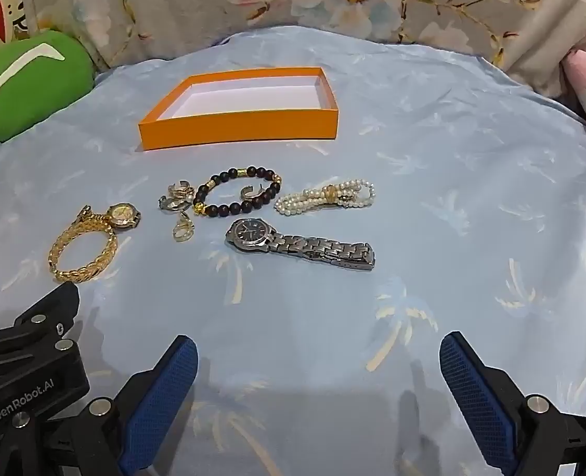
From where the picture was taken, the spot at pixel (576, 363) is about 0.117 metres away.
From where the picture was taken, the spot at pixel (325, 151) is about 0.294 metres away.
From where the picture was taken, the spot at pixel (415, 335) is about 0.147 metres away.
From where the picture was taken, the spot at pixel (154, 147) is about 0.310 metres away.
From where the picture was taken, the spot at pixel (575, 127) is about 0.421 metres away.
